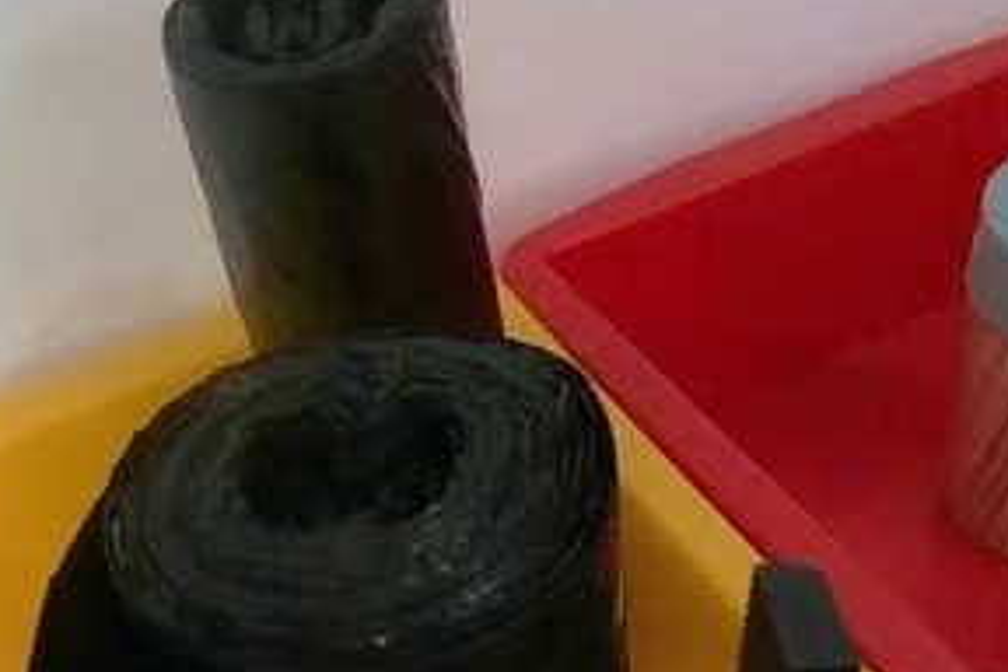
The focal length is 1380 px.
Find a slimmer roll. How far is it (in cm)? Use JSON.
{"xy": [309, 50], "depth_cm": 19.0}
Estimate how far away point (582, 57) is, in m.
0.305
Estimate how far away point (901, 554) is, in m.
0.316
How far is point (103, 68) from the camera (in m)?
0.257
